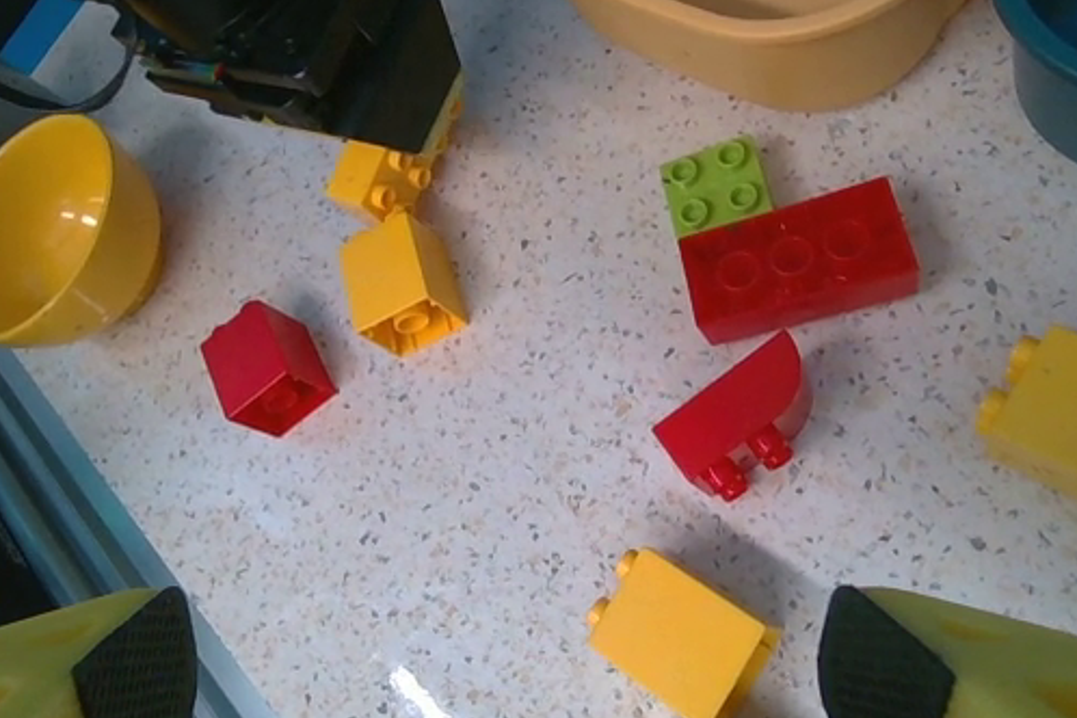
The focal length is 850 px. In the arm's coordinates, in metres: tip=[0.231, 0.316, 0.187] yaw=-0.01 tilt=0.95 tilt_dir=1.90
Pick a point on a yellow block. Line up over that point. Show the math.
Yellow block: pixel (667, 632)
Where the gripper would land: (747, 661)
Error right in the image: about -0.020 m
Error up in the image: about 0.007 m
Image right, in the arm's axes = (cos(yaw), sin(yaw)) = (cos(-0.01), sin(-0.01)) = (1.000, -0.010)
Image up, in the arm's axes = (-sin(yaw), cos(yaw)) = (0.010, 1.000)
Move = error right * image right + error up * image up = -0.020 * (1.000, -0.010) + 0.007 * (0.010, 1.000) = (-0.020, 0.007) m
Goal = tip + move = (0.231, 0.316) + (-0.020, 0.007) = (0.211, 0.323) m
Length of the move = sqrt((-0.020)^2 + 0.007^2) = 0.021 m
Lined up to begin with (within 0.02 m)? 0.021 >= 0.02, so no
